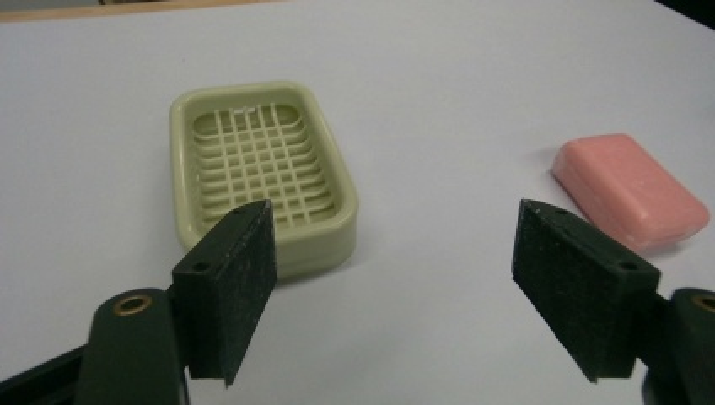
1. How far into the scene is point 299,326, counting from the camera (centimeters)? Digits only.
17.2
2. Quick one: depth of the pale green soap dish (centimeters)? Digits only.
20.8
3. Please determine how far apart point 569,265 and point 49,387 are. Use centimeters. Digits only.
9.9
